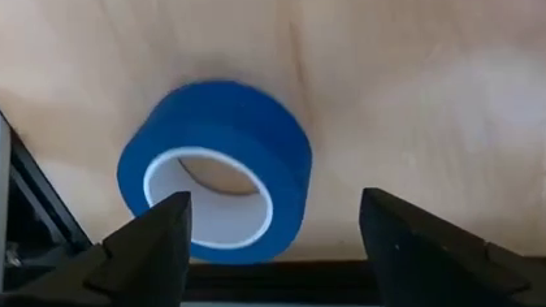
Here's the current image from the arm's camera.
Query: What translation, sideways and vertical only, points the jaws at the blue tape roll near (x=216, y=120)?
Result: Left by 0.016 m; up by 0.017 m.
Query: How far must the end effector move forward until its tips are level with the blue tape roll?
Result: 0.018 m.
